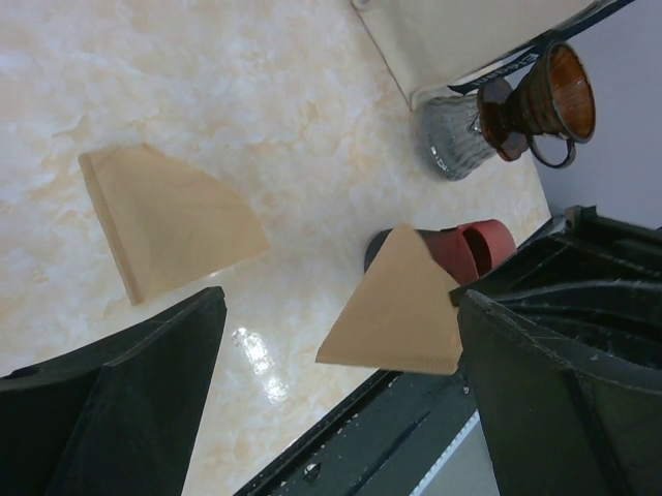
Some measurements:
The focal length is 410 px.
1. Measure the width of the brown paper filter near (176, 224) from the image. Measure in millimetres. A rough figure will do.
94 millimeters
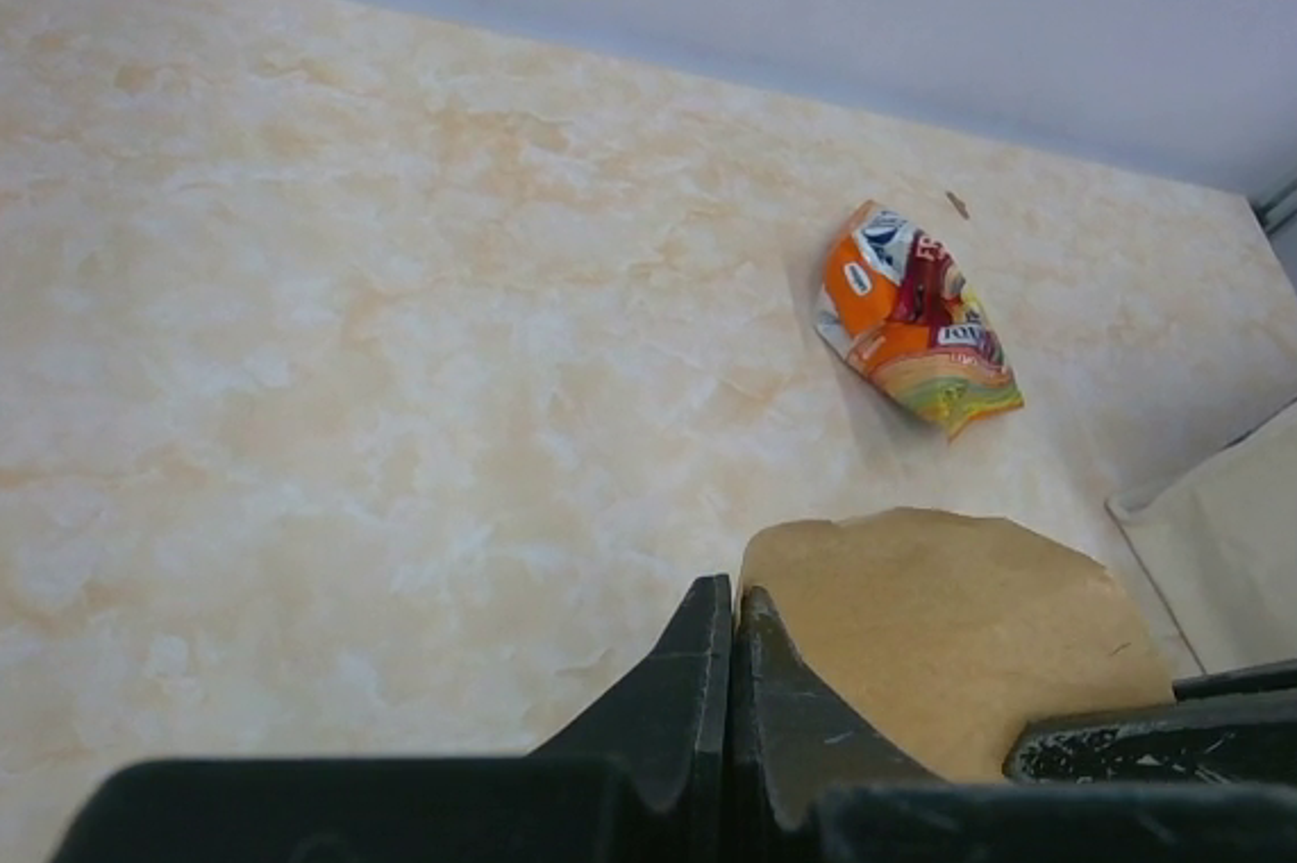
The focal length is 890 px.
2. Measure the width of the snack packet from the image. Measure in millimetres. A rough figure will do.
72 millimeters
